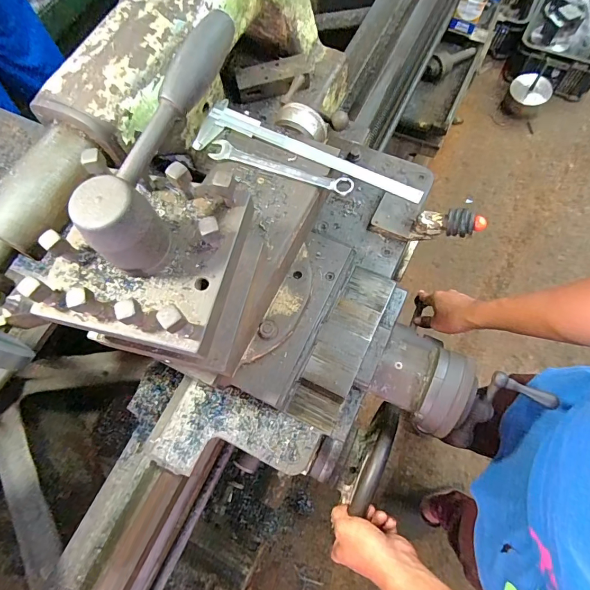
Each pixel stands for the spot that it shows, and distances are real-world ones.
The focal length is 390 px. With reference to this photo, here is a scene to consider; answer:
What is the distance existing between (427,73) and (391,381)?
3.581 ft

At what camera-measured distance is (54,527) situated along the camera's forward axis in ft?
1.908

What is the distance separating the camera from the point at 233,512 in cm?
122.6

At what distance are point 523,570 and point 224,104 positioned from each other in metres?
0.676

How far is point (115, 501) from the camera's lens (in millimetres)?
509

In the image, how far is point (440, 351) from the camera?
0.486m

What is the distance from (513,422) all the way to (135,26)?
71.2cm

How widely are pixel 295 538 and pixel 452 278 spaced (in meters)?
1.062

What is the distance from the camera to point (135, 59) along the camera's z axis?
1.301 feet

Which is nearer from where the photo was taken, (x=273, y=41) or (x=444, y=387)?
(x=444, y=387)

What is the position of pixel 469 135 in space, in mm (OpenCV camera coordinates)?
(757, -694, 1677)

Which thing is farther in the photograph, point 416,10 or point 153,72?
point 416,10

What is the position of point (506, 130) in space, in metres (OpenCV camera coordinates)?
(0.915, -0.712, 1.670)

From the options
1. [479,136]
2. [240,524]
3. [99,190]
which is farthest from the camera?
[479,136]

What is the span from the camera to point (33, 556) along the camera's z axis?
55.5 centimetres

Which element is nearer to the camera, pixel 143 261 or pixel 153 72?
pixel 143 261

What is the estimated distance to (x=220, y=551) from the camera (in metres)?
0.964

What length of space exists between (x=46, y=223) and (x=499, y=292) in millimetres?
1500

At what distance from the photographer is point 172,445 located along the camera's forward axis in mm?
482

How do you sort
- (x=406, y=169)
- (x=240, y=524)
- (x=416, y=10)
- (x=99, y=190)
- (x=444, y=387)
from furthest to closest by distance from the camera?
(x=240, y=524), (x=416, y=10), (x=406, y=169), (x=444, y=387), (x=99, y=190)

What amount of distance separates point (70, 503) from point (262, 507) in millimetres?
733

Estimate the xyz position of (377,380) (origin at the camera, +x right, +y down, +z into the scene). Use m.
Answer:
(0.102, 0.106, 0.484)

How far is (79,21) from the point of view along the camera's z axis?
1.797m
